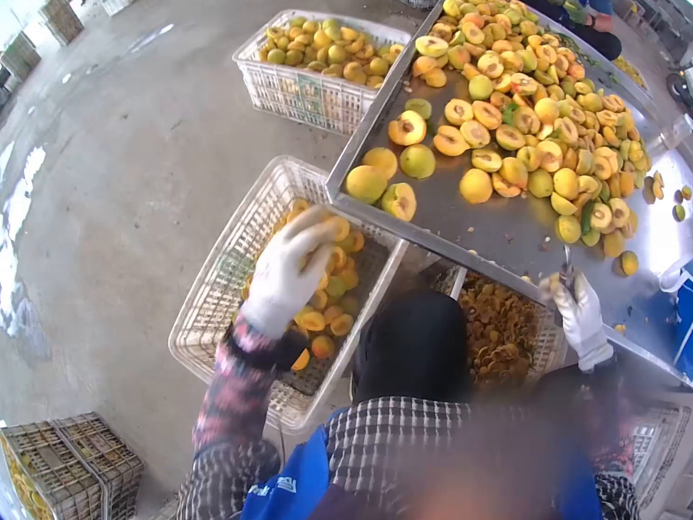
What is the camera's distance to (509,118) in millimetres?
481

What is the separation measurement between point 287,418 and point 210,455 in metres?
0.305

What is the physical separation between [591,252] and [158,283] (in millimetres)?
1227

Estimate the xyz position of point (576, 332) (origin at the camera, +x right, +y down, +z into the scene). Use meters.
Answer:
(0.301, 0.099, 0.279)

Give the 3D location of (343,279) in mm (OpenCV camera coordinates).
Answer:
(-7, 53, 778)

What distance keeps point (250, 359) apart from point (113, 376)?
34.94 inches

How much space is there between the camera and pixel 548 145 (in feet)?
1.412

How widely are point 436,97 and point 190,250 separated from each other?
84.7 cm

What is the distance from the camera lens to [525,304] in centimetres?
73.1

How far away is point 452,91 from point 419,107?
157 mm

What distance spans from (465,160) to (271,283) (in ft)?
1.402

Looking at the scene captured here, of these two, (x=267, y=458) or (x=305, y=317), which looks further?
(x=305, y=317)

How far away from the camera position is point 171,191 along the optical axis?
90.2cm

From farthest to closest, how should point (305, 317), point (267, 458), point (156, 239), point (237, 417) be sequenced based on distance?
point (156, 239) > point (305, 317) > point (237, 417) > point (267, 458)

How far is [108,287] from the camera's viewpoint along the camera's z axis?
0.790 m

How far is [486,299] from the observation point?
71.0 centimetres

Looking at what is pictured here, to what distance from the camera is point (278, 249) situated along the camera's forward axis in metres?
0.333

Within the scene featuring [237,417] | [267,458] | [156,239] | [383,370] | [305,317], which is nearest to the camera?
[267,458]

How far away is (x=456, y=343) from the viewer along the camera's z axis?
1.275ft

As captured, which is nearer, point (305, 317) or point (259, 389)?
point (259, 389)

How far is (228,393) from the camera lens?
319 millimetres

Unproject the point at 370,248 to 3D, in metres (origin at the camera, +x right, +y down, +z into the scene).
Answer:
(0.073, -0.033, 0.866)
